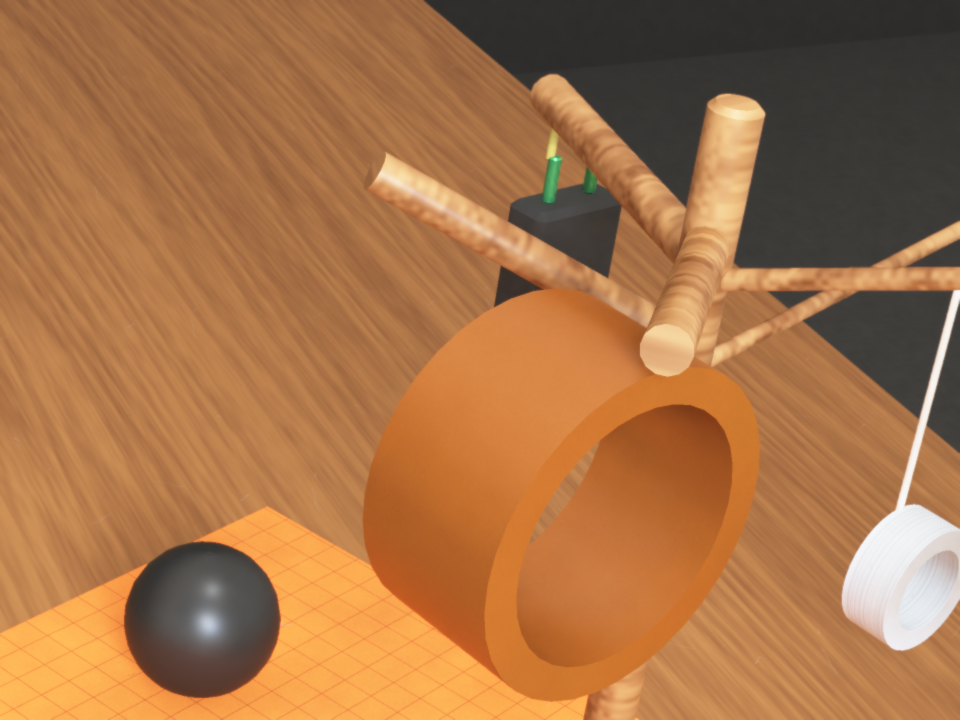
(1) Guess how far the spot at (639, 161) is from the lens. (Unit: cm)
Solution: 67.5cm
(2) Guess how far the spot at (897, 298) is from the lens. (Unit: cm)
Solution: 298.2cm
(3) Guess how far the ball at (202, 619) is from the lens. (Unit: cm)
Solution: 78.9cm
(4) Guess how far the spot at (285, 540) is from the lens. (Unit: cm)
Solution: 92.6cm
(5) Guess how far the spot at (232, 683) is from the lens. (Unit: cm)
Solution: 80.4cm
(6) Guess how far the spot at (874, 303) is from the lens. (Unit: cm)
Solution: 295.6cm
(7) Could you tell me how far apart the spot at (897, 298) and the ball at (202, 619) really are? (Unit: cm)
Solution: 229.4cm
